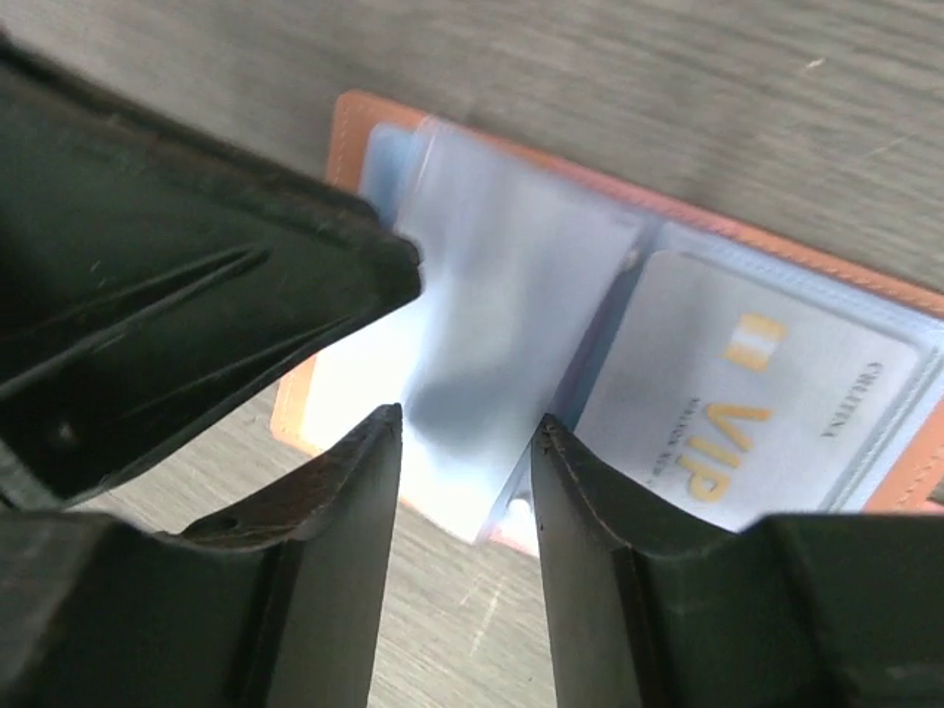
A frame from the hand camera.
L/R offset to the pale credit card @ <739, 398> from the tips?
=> 6 cm to the right
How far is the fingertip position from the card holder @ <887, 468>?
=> ~10 cm
